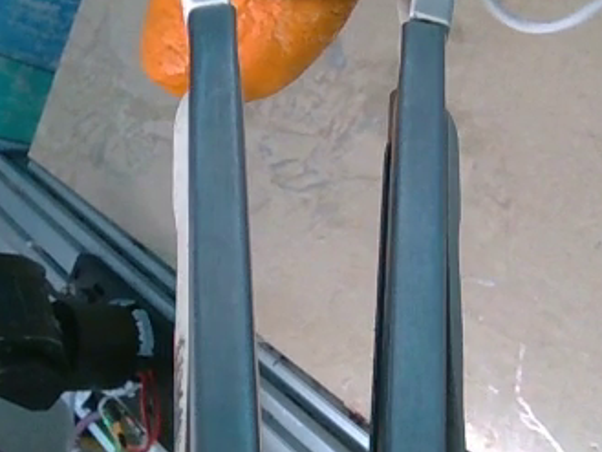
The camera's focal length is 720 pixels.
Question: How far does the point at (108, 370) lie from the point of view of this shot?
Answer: 48.8 cm

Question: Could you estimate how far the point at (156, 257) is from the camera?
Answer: 53.8 cm

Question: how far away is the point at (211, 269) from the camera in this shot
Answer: 8.9 cm

